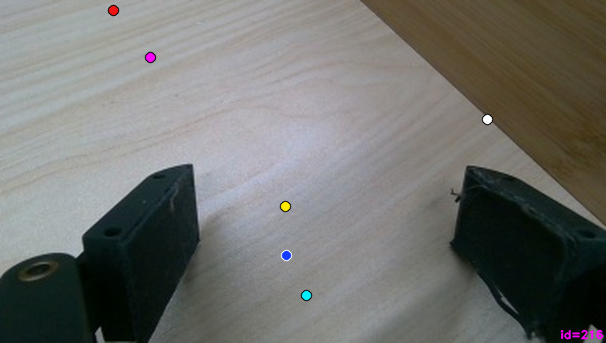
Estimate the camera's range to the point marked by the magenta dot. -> About 13.7 cm.
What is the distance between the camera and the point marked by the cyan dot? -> About 9.4 cm.
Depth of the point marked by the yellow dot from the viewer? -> About 10.6 cm.
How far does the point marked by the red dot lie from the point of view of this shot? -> About 15.0 cm.
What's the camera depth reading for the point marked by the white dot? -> About 12.2 cm.
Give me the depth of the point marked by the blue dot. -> About 9.9 cm.
